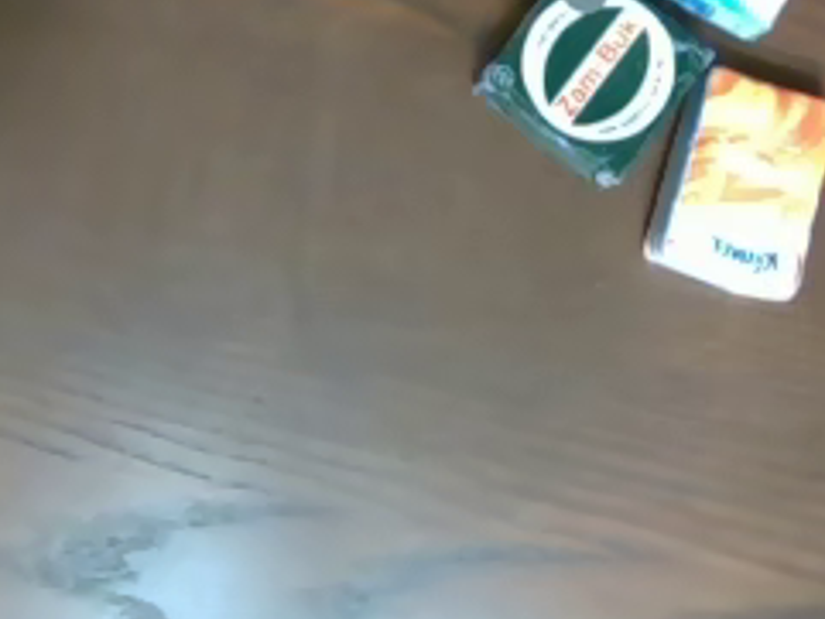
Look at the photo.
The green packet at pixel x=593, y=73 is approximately 64 millimeters in width.
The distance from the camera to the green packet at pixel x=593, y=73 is 400 millimeters.
